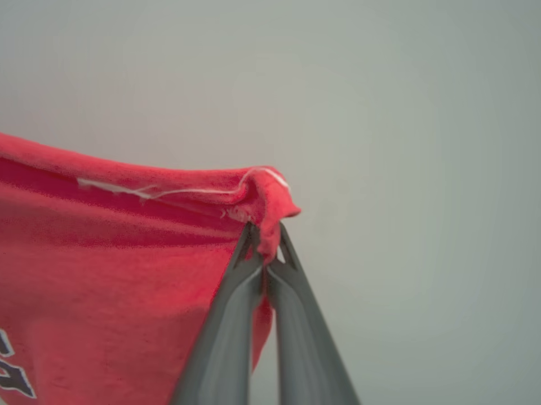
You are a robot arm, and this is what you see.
(1) Give the range difference of the spot at pixel (311, 261) relative to the pale plain wall at pixel (402, 112). Reply in plain English.
Solution: 4.5 cm farther.
(2) When you look at this photo, can you tell me which of the two, the spot at pixel (407, 128) or the spot at pixel (405, 322), is positioned farther away from the camera that took it? Reply in plain English.
Solution: The spot at pixel (405, 322), I'd say.
(3) The spot at pixel (477, 26): less than 12 cm from camera?
Solution: no
(4) Checking: how far is the spot at pixel (423, 242) from my camera right now? Reply in plain English.
Solution: Approximately 20.1 cm.
(5) From this vantage point, how far off is the spot at pixel (403, 55)? Reply in plain English.
Solution: That's 16.4 cm.
(6) How far into the scene is the spot at pixel (264, 39), counting from the camera? Reply in plain English.
Solution: Roughly 16.1 cm.
(7) I'd like to know the distance between the spot at pixel (311, 261) and the spot at pixel (423, 242). Reply in plain English.
Solution: approx 8.0 cm
